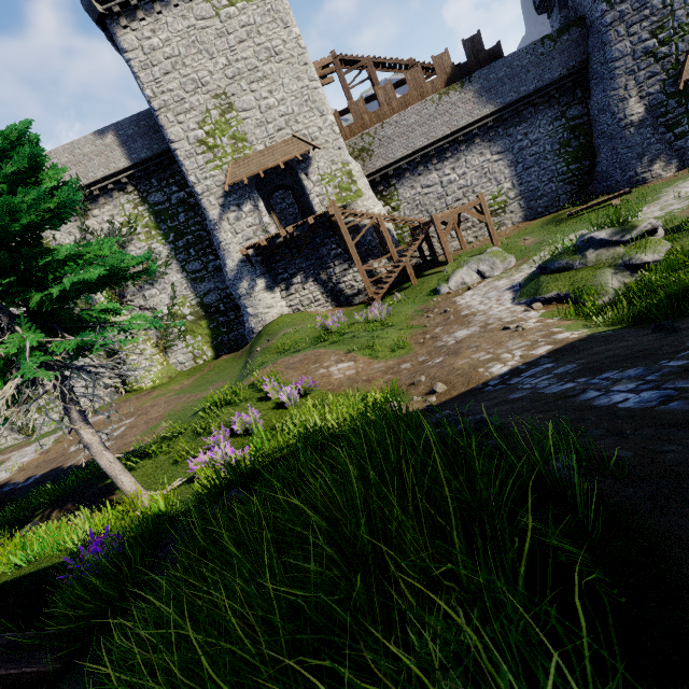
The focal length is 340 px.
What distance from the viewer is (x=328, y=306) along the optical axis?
23.4 meters

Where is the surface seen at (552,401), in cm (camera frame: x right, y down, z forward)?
(229, 62, 378)

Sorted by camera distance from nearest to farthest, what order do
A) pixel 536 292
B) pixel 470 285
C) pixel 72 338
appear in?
pixel 72 338
pixel 536 292
pixel 470 285

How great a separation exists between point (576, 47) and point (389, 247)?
653 inches

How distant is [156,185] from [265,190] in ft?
25.3

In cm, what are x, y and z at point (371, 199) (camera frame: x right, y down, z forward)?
(183, -965, 2295)

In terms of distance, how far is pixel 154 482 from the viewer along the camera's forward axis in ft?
27.9

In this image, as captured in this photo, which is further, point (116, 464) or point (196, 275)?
point (196, 275)

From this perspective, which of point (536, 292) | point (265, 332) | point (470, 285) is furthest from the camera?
point (265, 332)

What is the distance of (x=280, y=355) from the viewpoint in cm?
1472

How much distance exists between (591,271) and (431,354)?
5.03 metres

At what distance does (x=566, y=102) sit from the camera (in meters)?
22.3

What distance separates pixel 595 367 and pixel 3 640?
7.26 metres

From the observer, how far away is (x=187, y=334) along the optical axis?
2558cm

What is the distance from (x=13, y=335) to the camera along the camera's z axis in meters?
6.20

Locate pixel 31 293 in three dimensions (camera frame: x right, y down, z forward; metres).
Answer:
(-5.75, -0.94, 6.33)

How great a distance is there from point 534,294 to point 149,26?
24.8 meters

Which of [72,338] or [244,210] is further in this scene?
[244,210]

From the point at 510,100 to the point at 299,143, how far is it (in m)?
13.9

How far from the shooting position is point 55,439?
66.0ft

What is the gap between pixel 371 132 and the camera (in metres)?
23.5

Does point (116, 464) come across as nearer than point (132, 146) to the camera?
Yes

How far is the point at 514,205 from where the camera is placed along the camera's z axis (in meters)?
24.4
